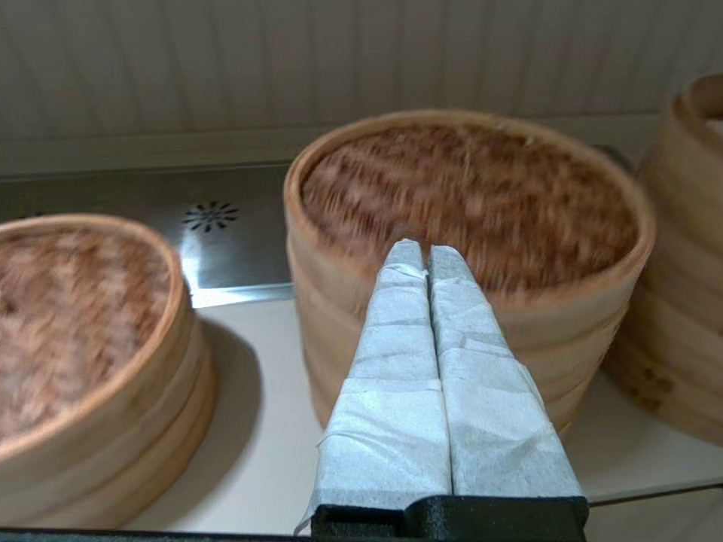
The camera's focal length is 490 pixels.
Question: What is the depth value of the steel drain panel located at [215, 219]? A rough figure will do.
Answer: 0.76 meters

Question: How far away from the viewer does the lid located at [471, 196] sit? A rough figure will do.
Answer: 0.37 meters

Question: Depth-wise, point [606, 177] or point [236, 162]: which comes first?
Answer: point [606, 177]

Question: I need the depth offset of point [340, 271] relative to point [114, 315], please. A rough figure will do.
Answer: -0.10 meters

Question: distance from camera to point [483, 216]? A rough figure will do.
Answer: 0.35 meters

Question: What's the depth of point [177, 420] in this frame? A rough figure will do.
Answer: 0.43 meters

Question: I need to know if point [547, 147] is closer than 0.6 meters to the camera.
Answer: yes

